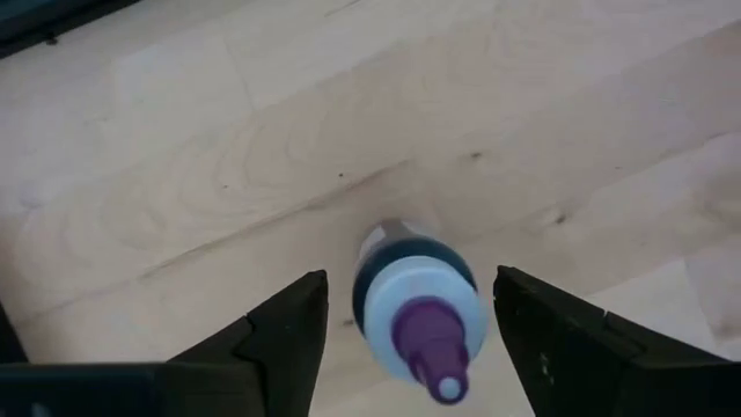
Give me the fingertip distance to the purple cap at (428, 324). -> 0.034 m.
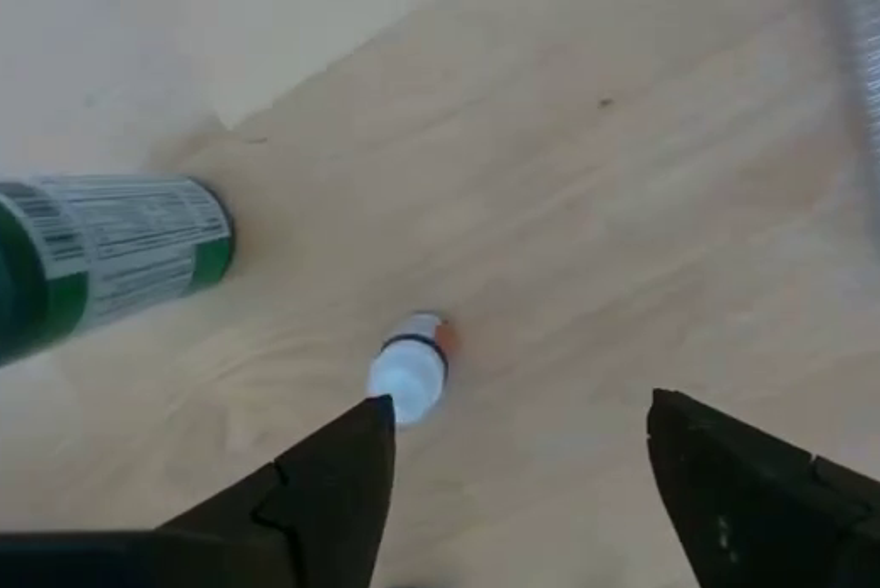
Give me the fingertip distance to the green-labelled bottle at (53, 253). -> 0.092 m.
